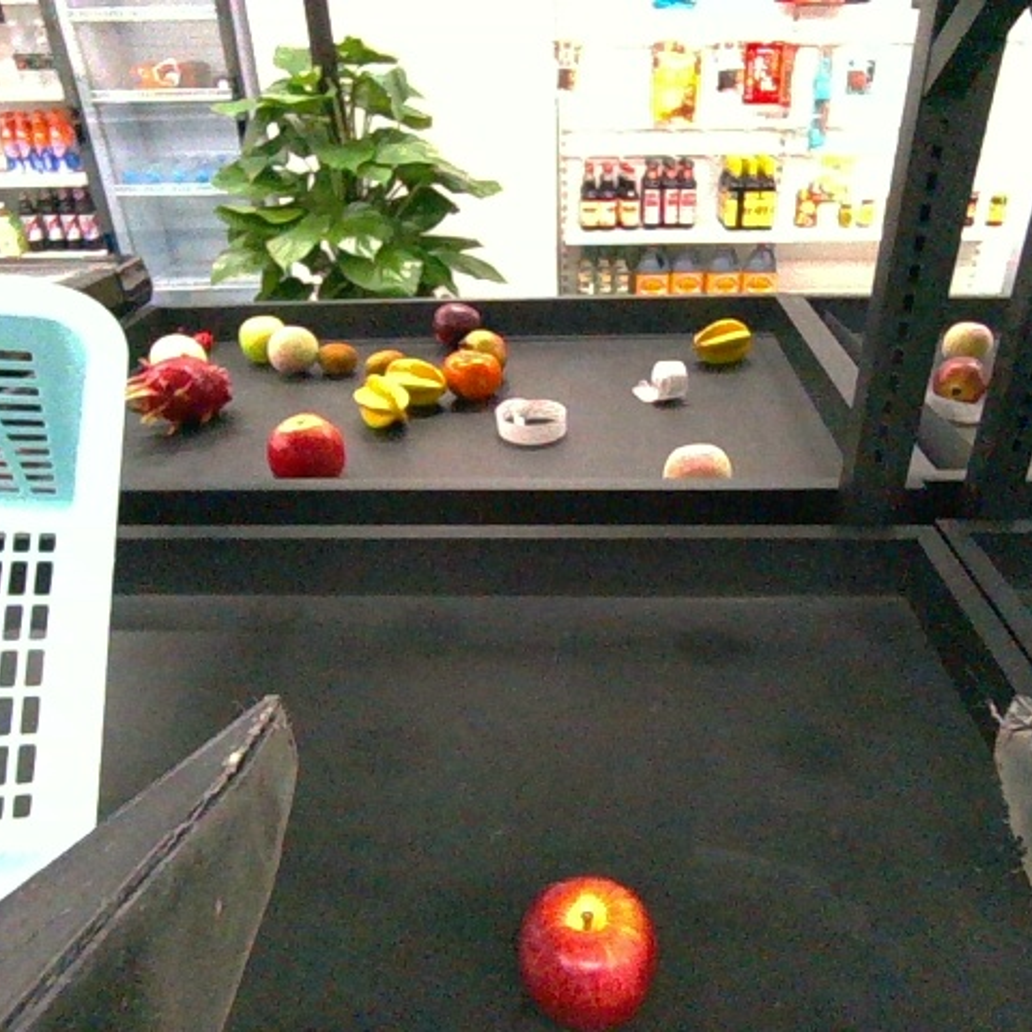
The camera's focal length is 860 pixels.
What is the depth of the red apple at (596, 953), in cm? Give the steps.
Actual size ~ 7.6 cm
Endpoints: (519, 953), (656, 953)
Size in the image = 656 - 519 = 137 px
Distance from the camera = focal length * actual size / size in the image = 860 * 7.6 / 137 = 47.7 cm
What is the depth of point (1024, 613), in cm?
71.8
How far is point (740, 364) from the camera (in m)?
1.389
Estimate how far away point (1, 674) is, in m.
0.492
